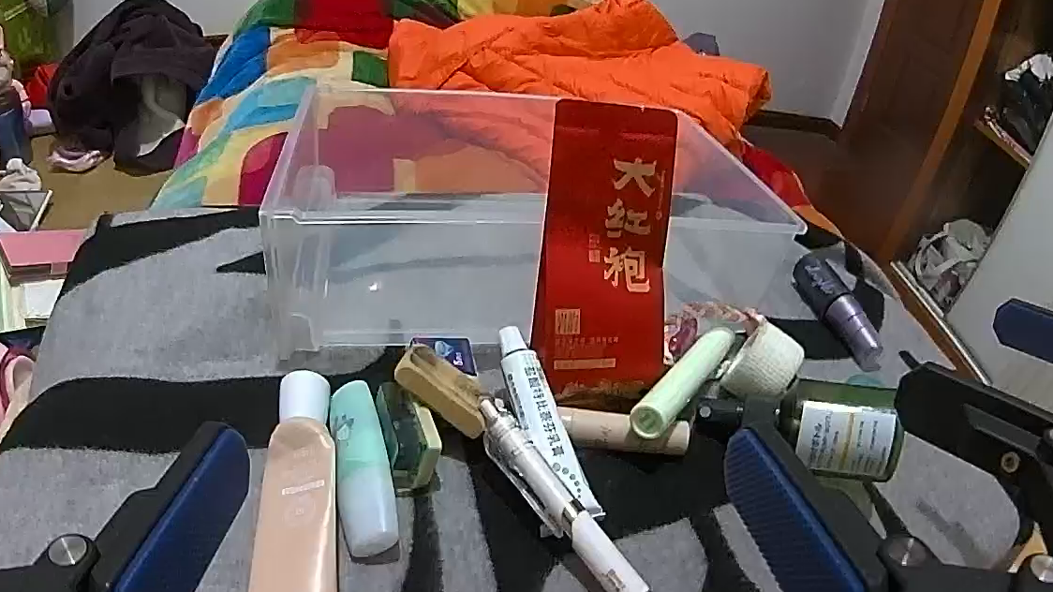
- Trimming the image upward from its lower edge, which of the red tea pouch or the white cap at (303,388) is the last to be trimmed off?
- The red tea pouch
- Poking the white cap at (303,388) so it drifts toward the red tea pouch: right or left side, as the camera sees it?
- Left
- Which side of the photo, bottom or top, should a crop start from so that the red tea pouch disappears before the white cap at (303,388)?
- Top
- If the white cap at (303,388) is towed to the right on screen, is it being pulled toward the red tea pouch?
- Yes
